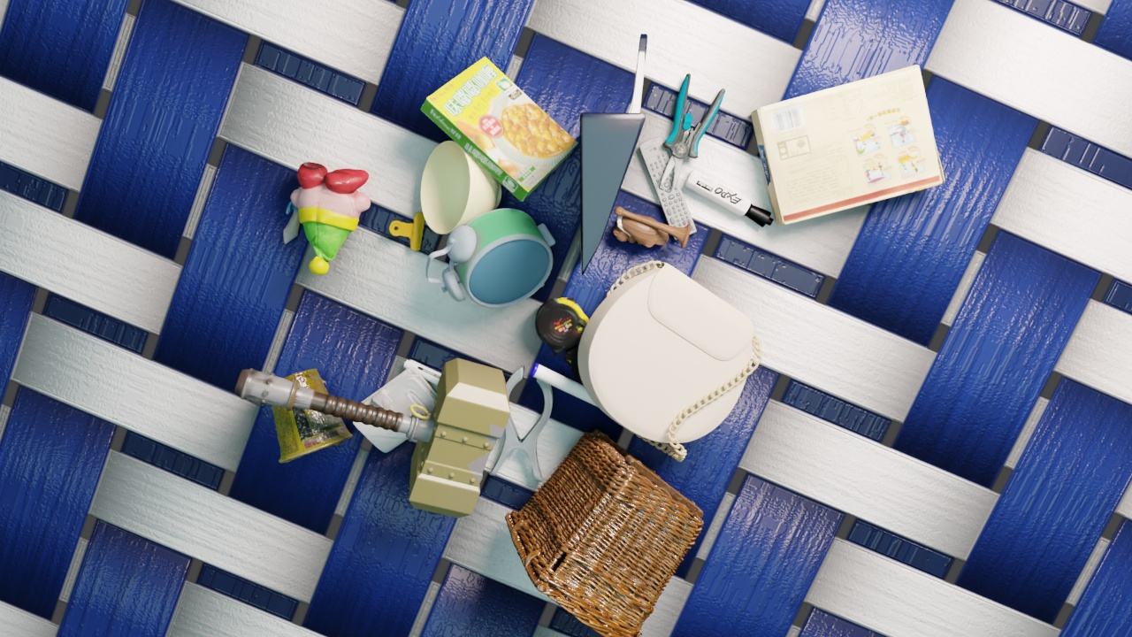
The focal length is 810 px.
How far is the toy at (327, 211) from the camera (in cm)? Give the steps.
Endpoints: (319, 163), (319, 274)
Physical span ≈ 14.6 cm
Apparent span = 274 - 163 = 111 px
Distance = focal length * physical span / apparent span = 810 * 14.6 / 111 = 106.5 cm
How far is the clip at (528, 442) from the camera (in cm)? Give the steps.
Endpoints: (546, 382), (527, 484)
Physical span ≈ 14.4 cm
Apparent span = sqrt((546 - 527)^2 + (484 - 382)^2) = 104 px
Distance = focal length * physical span / apparent span = 810 * 14.4 / 104 = 112.2 cm
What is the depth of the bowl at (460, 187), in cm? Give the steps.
Endpoints: (446, 141), (446, 234)
Physical span ≈ 12.1 cm
Apparent span = 234 - 141 = 93 px
Distance = focal length * physical span / apparent span = 810 * 12.1 / 93 = 105.4 cm
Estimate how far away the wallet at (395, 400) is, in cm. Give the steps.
Endpoints: (367, 440), (435, 371)
Physical span ≈ 13.3 cm
Apparent span = sqrt((435 - 367)^2 + (440 - 371)^2) = 97 px
Distance = focal length * physical span / apparent span = 810 * 13.3 / 97 = 111.1 cm
